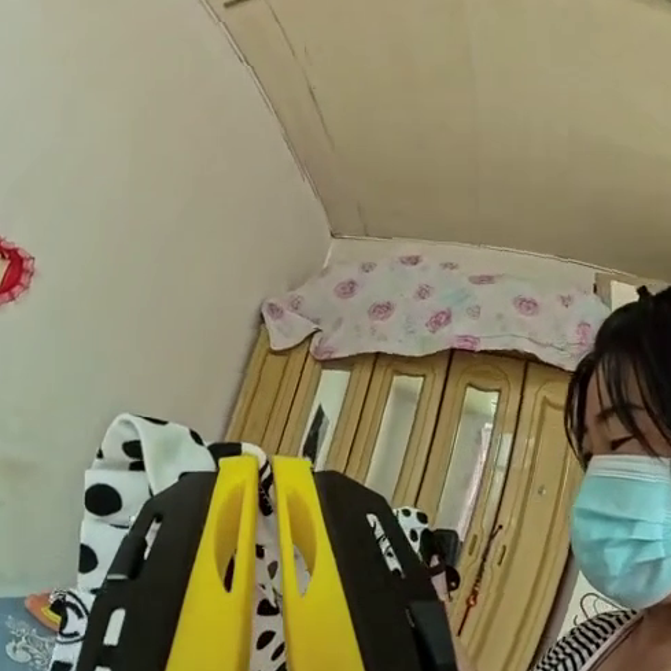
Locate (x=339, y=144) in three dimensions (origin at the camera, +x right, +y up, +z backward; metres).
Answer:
(0.075, 1.508, -2.985)

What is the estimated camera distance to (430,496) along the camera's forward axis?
76.53 inches

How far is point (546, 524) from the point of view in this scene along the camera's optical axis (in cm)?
172.1

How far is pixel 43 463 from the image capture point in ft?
4.114

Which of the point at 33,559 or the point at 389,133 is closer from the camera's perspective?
the point at 33,559

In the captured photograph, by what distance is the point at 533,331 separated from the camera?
6.513 ft

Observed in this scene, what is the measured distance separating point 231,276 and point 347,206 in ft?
5.136

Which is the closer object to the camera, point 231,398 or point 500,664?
point 500,664

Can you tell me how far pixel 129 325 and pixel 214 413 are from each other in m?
0.915

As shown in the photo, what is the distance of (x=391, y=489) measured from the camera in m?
2.023

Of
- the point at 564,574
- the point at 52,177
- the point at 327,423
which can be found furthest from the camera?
the point at 327,423

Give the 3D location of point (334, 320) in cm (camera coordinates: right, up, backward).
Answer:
(-0.8, 9.8, -252.5)

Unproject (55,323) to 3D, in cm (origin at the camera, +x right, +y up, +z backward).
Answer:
(-112.4, 13.1, -135.3)

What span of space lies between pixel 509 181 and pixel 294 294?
5.897 ft

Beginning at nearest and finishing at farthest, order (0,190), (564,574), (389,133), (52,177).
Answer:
(0,190) → (52,177) → (564,574) → (389,133)

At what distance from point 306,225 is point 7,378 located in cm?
270.1

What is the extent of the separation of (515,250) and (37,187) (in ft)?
10.969

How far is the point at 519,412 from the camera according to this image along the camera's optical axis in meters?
2.035

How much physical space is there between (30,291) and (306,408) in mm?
1640

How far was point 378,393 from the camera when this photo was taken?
2.303 m

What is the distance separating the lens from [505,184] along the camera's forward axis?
276.5cm

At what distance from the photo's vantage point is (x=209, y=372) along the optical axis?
233.5 cm
